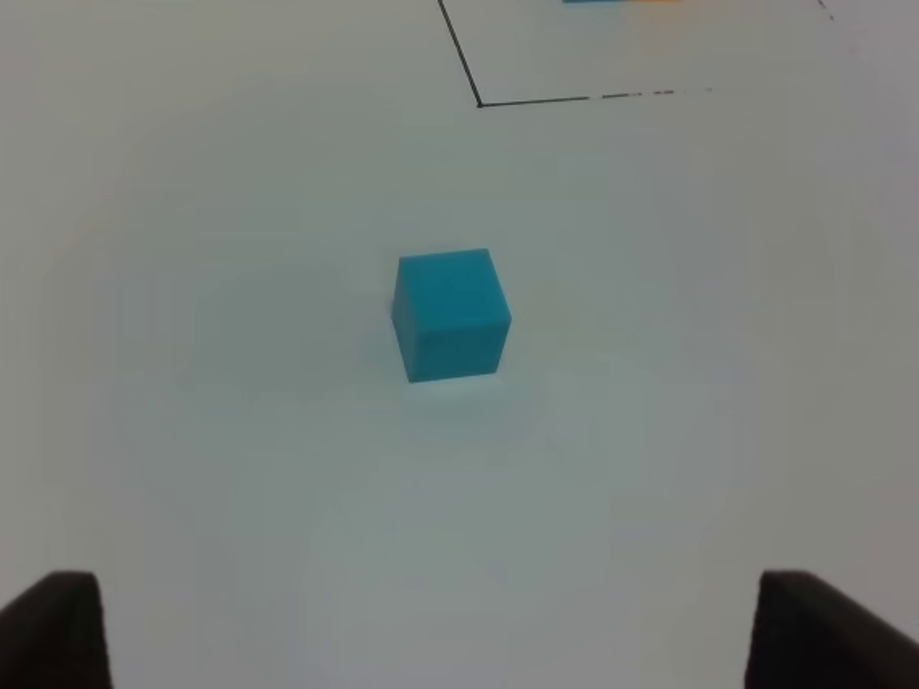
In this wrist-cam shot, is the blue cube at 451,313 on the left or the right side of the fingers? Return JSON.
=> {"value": "right"}
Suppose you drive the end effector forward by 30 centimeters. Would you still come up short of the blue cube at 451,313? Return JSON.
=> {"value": false}
